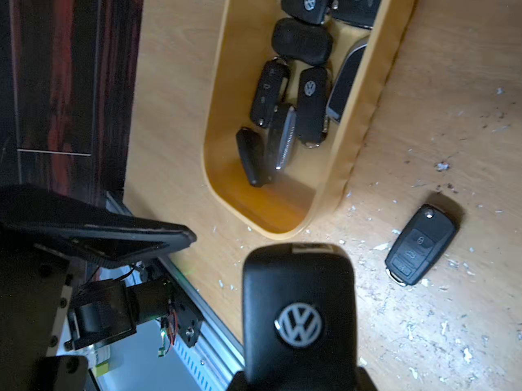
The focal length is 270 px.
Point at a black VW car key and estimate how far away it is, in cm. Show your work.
Location: (297, 325)
Edges: (244, 350), (356, 346)
Size in pixels = sqrt((356 - 244)^2 + (350 - 346)^2) = 112 px
Physical size: about 3.2 cm
Depth = focal length * physical size / size in pixels = 270 * 3.2 / 112 = 7.7 cm
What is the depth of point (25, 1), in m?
0.427
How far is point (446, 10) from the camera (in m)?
0.203
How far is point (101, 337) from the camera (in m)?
0.381
